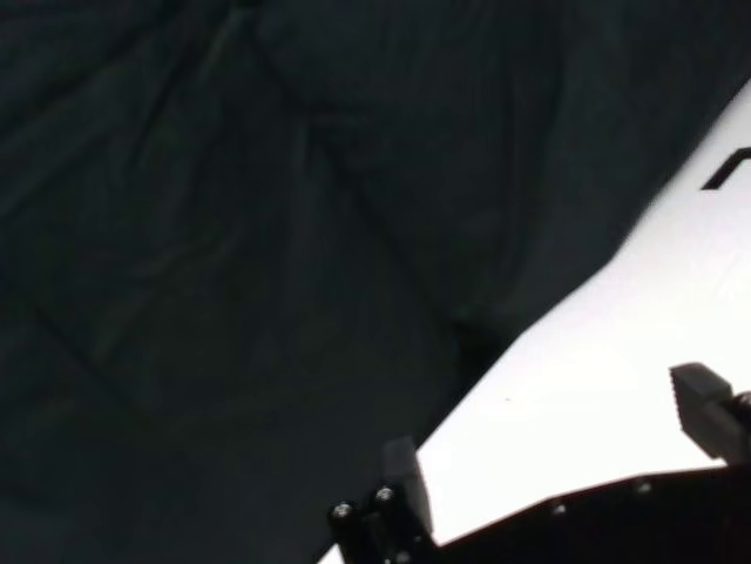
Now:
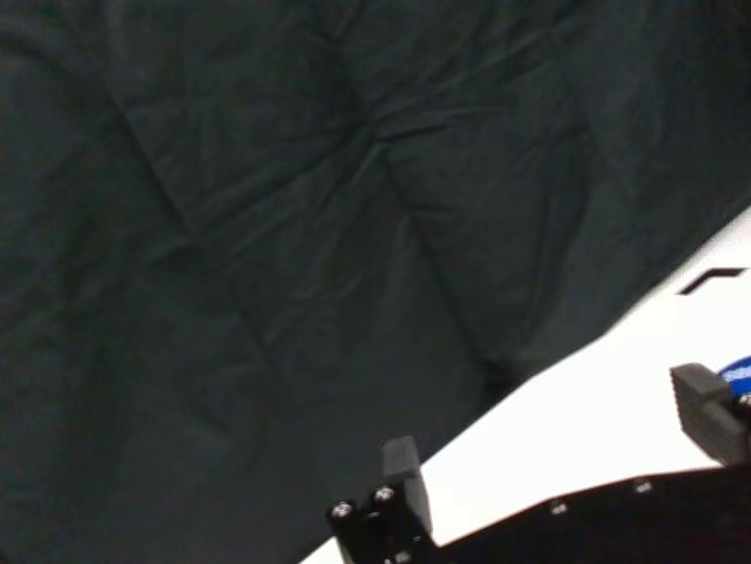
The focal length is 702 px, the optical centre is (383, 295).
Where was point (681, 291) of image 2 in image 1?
[706, 185]
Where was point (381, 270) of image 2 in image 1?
[277, 213]
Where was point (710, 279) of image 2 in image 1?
[741, 164]
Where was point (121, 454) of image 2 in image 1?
out of view
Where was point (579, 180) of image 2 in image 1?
[549, 42]
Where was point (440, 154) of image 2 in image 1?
[340, 20]
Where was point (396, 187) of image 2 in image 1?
[278, 80]
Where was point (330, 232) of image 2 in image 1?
[177, 160]
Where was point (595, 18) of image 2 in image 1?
out of view
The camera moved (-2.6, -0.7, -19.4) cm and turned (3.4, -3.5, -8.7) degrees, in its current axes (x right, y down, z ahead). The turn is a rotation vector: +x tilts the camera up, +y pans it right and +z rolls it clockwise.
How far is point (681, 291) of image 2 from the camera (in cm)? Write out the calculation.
In image 1: (706, 185)
Lens distortion: small
Corrected for the turn = (706, 185) rotated by (-3.4, 3.5, 8.7) degrees = (768, 279)
Shift in x = 768 - 681 = 87 px
Pixels from centre = 768 - 383 = 385 px
Depth = (focal length × move right - pixels from centre × move ahead) / shift = (702 × (-2.6) - 385 × (-19.4)) / 87 = (-1825.2 - (-7469)) / 87 = 5643.8 / 87 = 64.9 cm
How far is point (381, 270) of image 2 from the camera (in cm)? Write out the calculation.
In image 1: (277, 213)
Lens distortion: small
Corrected for the turn = (277, 213) rotated by (-3.4, 3.5, 8.7) degrees = (331, 244)
Shift in x = 331 - 381 = -50 px
Pixels from centre = 331 - 383 = -52 px
Depth = (focal length × move right - pixels from centre × move ahead) / shift = (702 × (-2.6) - (-52) × (-19.4)) / (-50) = (-1825.2 - 1008.8) / (-50) = -2834 / (-50) = 56.7 cm
